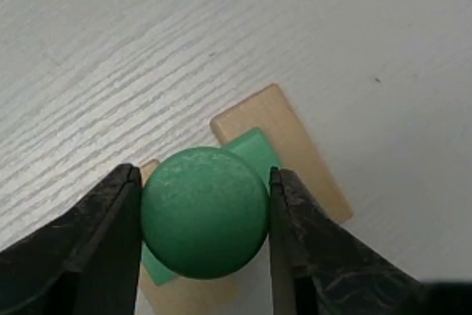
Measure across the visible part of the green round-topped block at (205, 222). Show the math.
True size ≈ 2.8 cm
Endpoints: (205, 148), (205, 277)
Size in the image = 277 − 148 = 129 px
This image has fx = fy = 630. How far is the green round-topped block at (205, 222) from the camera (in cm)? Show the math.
Depth = focal length × true size ÷ size in the image = 630 × 2.8 ÷ 129 = 13.7 cm
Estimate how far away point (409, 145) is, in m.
0.255
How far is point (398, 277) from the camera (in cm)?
8.3
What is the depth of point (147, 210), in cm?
13.8
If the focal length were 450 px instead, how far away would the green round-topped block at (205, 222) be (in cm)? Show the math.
Depth = focal length × true size ÷ size in the image = 450 × 2.8 ÷ 129 = 9.8 cm
